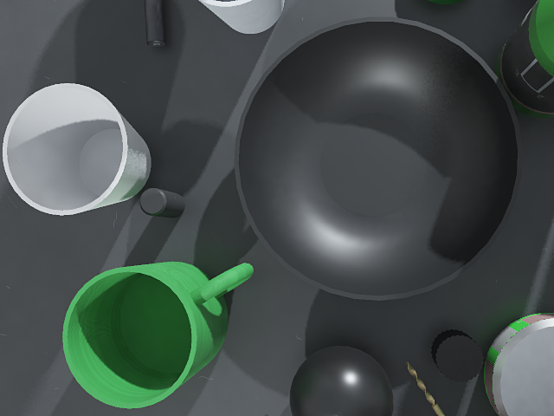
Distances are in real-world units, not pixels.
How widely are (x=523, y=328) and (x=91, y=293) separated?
0.272 metres

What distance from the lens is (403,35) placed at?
0.396 m

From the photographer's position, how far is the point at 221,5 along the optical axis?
1.205 ft

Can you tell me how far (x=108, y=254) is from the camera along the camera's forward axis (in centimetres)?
45.3

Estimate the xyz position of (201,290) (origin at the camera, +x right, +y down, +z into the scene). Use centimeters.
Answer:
(-4.6, 5.0, 36.6)

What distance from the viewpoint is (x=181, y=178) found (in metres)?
0.448

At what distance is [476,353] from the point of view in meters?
0.389

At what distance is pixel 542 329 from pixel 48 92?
343 millimetres

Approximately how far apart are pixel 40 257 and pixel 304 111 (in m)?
0.228

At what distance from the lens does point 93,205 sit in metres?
0.375

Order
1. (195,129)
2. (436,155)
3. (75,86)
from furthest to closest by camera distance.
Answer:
(195,129)
(436,155)
(75,86)

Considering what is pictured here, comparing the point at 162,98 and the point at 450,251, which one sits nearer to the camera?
the point at 450,251

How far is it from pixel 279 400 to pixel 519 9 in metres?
0.322

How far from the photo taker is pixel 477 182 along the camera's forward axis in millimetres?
401

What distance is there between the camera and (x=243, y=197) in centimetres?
39.4

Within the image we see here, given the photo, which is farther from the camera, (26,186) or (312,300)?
(312,300)

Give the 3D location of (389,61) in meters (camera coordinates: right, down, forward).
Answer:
(0.077, -0.100, 0.413)
